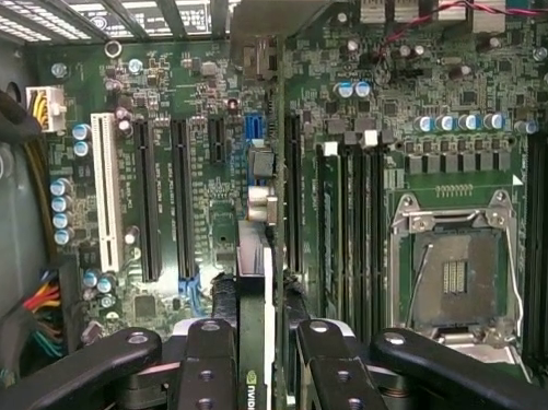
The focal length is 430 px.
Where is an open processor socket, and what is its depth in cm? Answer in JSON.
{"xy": [453, 268], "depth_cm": 25.2}
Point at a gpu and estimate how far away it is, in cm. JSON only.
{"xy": [256, 268], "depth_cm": 13.4}
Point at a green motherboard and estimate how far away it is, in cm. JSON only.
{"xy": [159, 88], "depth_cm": 23.7}
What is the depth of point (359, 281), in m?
0.249
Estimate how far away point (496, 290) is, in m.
0.253
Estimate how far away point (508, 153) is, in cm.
24.1
